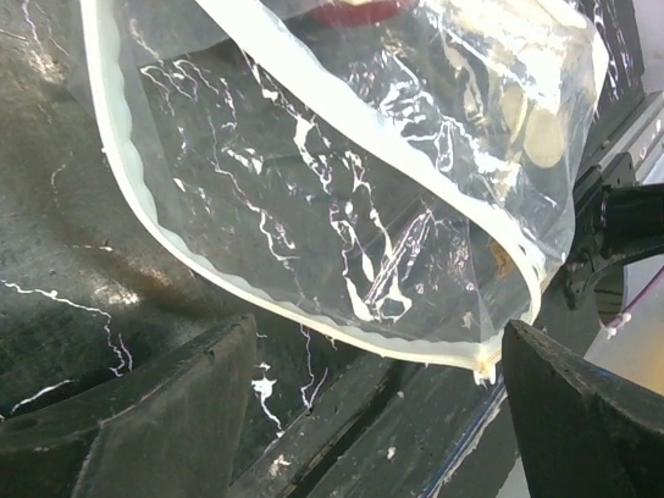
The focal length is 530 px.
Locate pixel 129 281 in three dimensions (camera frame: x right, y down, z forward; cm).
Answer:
(-6.8, 1.1, 18.6)

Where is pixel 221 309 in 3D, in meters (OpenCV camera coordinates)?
(-0.042, 0.023, 0.208)

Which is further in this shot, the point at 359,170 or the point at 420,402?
the point at 420,402

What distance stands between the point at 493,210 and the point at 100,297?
128mm

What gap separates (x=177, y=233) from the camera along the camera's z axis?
0.646 feet

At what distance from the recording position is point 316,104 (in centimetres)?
12.6

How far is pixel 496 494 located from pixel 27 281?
11.83 inches

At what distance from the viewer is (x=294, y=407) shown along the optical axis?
0.230 meters

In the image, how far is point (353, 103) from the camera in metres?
0.129

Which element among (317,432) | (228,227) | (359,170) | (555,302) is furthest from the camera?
(555,302)

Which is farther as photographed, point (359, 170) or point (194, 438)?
point (359, 170)

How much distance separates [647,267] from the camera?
55.2 cm

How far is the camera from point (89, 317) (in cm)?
17.6

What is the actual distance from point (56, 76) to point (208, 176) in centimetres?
5.7

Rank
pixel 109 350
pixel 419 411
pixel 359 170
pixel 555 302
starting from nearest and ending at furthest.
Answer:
1. pixel 109 350
2. pixel 359 170
3. pixel 419 411
4. pixel 555 302

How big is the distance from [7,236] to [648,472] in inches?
6.72

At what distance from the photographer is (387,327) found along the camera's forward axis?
0.891 ft

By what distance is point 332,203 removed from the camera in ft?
0.816

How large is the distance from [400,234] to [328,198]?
0.053m

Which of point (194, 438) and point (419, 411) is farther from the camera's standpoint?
point (419, 411)

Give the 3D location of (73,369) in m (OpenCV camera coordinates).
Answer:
(-0.081, 0.038, 0.173)

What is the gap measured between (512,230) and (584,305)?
339 millimetres

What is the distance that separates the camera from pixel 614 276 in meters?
0.486
